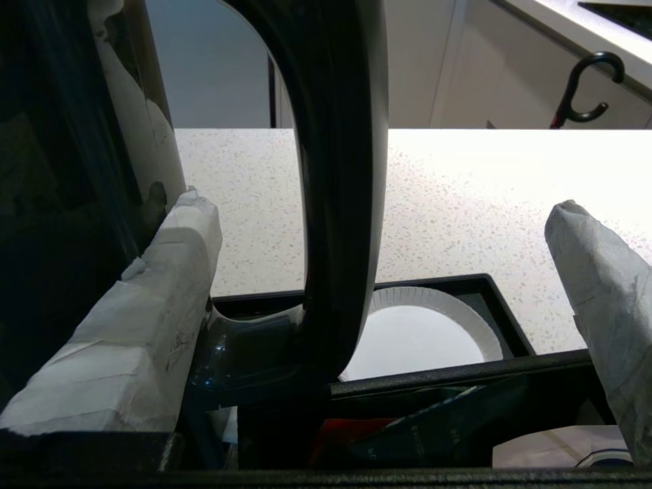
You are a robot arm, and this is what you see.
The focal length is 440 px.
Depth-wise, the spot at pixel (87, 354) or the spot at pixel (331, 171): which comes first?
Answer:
the spot at pixel (87, 354)
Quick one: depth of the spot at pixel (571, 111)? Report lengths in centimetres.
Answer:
around 88.4 centimetres
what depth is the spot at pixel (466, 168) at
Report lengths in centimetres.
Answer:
around 44.2 centimetres
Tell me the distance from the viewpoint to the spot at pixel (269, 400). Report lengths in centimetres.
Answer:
around 15.0 centimetres
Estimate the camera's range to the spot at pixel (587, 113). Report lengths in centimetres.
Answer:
around 89.1 centimetres
